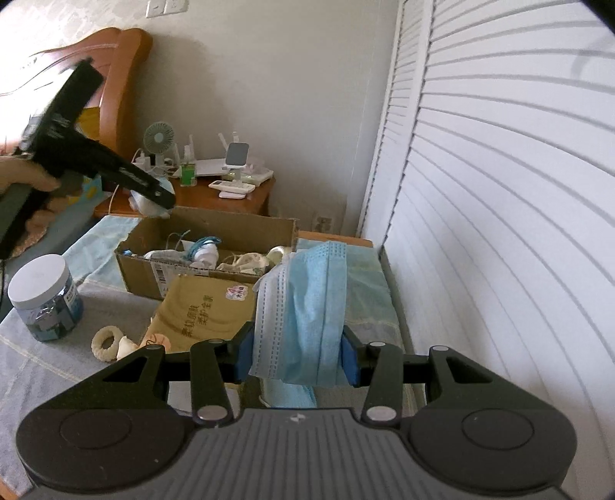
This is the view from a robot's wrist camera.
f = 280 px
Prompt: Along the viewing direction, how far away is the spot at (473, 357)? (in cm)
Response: 20.1 cm

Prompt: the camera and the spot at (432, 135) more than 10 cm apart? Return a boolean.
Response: true

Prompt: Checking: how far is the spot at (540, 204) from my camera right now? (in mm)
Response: 140 mm

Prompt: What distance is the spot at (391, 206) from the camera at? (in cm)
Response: 51.4 cm

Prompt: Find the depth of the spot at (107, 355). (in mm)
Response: 249 mm

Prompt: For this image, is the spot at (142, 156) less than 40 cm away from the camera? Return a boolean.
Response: false

